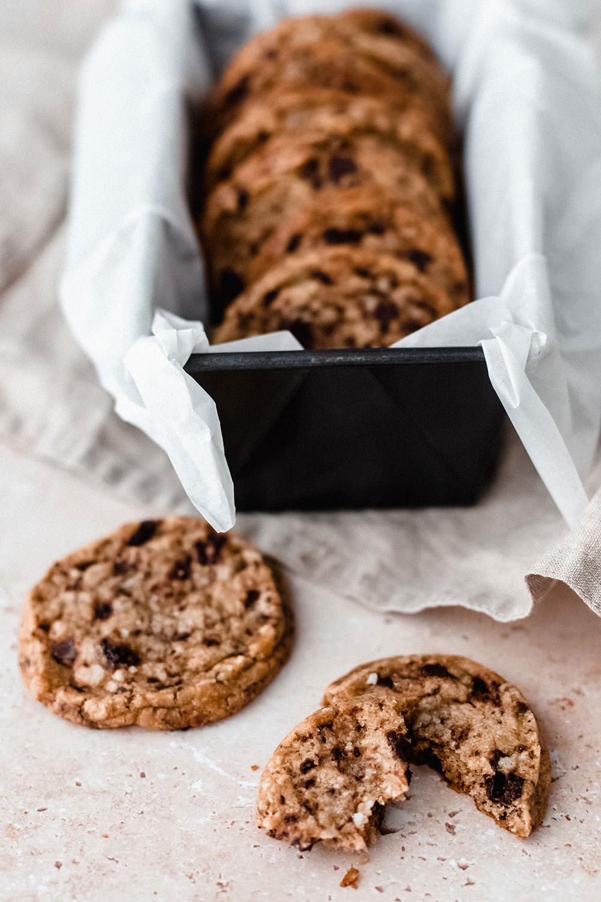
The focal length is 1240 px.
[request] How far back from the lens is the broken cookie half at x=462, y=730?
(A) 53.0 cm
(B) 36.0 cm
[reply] B
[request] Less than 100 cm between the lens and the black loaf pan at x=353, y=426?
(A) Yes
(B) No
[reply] A
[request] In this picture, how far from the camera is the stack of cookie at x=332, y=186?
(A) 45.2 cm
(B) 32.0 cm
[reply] A
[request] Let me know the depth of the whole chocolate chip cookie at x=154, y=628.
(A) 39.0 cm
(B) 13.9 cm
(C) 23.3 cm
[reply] A
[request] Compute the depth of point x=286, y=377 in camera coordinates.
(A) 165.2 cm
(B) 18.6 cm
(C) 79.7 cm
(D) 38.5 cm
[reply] D
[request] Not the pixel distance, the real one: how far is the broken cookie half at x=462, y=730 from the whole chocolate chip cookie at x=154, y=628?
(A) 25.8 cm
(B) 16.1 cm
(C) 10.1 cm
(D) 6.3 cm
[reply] C
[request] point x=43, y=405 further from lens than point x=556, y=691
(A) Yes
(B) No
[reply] A
